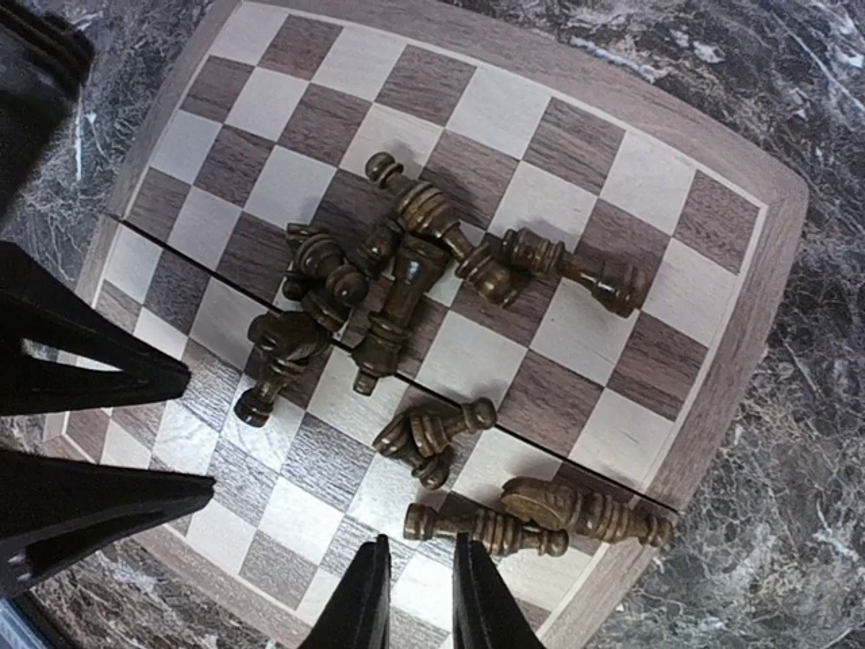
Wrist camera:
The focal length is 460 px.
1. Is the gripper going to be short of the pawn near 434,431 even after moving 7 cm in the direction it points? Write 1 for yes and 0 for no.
0
